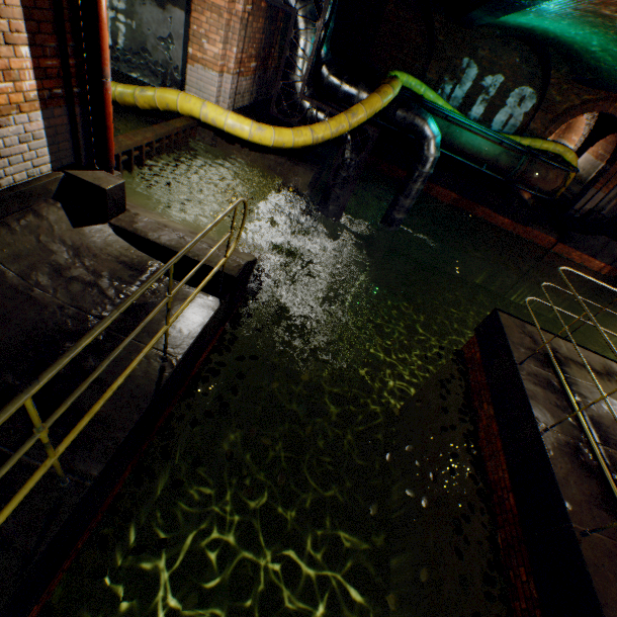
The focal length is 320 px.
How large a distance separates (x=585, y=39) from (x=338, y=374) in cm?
1130

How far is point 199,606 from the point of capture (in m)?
5.80

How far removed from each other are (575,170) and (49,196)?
54.7 feet

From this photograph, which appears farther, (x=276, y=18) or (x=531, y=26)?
(x=531, y=26)

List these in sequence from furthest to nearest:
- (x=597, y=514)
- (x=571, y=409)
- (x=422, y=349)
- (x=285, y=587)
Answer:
(x=422, y=349) → (x=285, y=587) → (x=571, y=409) → (x=597, y=514)

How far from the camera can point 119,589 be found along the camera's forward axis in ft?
16.8

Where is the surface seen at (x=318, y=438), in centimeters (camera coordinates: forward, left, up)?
(881, -27, -351)

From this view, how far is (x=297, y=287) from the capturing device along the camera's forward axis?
41.1 feet

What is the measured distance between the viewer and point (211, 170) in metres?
6.87

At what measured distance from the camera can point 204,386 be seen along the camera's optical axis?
19.8 ft

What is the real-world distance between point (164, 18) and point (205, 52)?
1.45m

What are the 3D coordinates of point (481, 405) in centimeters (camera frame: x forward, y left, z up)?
(588, -316, -175)

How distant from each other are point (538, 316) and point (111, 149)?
1962 centimetres

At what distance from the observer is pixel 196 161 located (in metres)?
6.86

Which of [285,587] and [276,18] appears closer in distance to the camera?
[285,587]

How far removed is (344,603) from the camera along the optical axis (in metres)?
6.27

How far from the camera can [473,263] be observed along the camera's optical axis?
16.2 meters

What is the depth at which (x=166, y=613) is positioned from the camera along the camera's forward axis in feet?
18.0

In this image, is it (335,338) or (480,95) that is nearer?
(335,338)

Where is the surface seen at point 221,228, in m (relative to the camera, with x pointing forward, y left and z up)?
(5.42, 1.46, 1.35)

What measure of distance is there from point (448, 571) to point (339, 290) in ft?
33.7

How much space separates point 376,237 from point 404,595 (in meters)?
9.09

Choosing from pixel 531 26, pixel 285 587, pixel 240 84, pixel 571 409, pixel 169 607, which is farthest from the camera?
pixel 531 26
